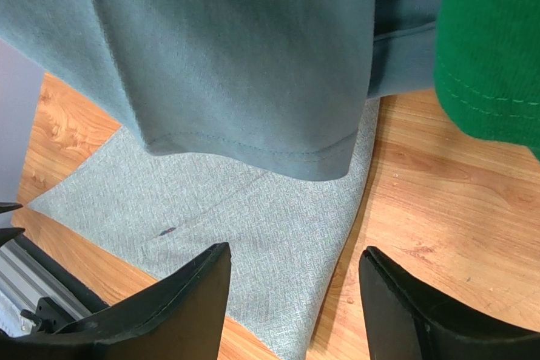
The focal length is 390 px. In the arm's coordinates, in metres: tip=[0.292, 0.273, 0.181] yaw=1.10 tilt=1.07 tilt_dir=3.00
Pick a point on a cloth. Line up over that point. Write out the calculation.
Cloth: at (127, 200)
Going straight down, the gripper lands at: (409, 249)
Gap right in the picture ≈ -0.327 m
Gap up in the picture ≈ 0.059 m
Picture right, in the arm's axes = (cos(yaw), sin(yaw)) = (cos(1.10), sin(1.10)) = (0.454, 0.891)
Picture up, in the arm's axes = (-sin(yaw), cos(yaw)) = (-0.891, 0.454)
Move = gap right × picture right + gap up × picture up = -0.327 × (0.454, 0.891) + 0.059 × (-0.891, 0.454) = (-0.201, -0.265) m
Target = tip + move = (0.292, 0.273) + (-0.201, -0.265) = (0.091, 0.008) m
Distance to move = √((-0.201)² + (-0.265)²) = 0.333 m
Lined up already (within 0.02 m)? 0.333 ≥ 0.02, so no
